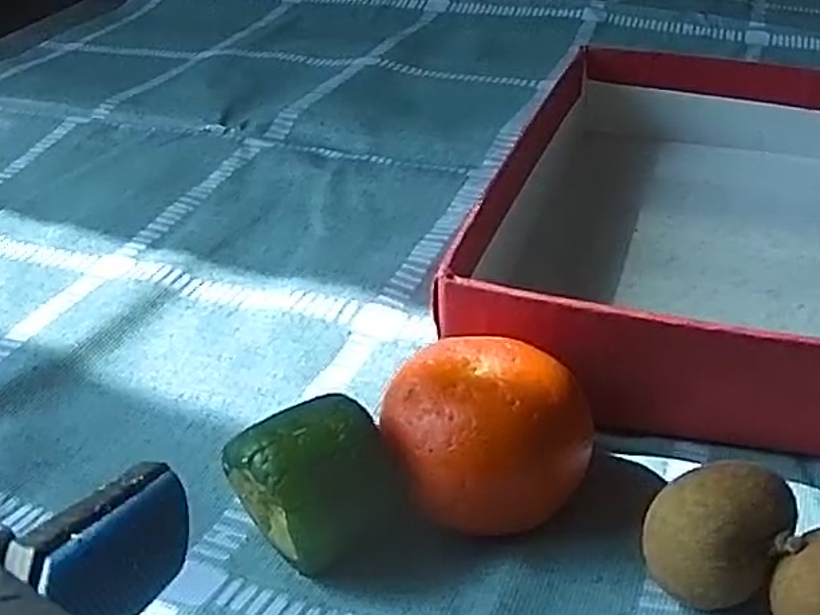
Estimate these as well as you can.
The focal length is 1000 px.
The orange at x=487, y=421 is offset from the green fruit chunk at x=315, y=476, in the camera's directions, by 32 millimeters right, 9 millimeters up and 9 millimeters forward.
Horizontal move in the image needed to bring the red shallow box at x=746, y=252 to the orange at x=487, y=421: left.
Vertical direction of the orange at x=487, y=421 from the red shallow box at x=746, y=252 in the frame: down
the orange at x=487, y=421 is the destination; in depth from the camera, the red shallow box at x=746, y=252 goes closer
